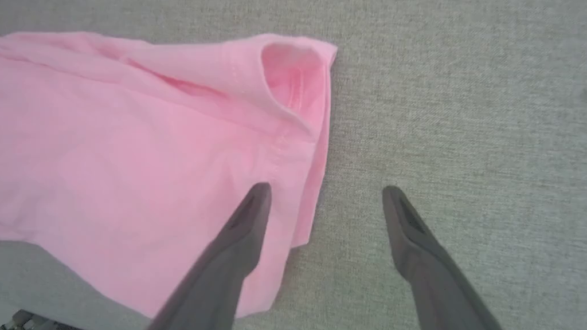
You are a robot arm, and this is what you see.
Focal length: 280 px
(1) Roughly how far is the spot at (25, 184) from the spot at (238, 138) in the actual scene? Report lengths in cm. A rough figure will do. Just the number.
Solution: 16
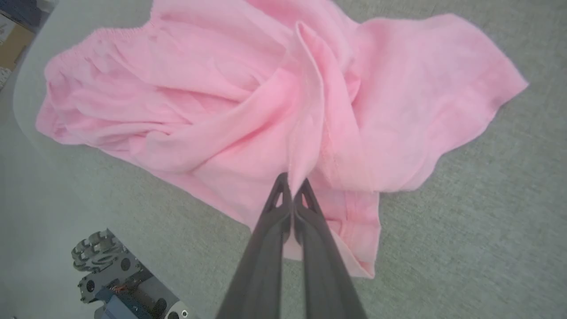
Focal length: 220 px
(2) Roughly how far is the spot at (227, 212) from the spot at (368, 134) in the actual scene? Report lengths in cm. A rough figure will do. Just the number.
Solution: 11
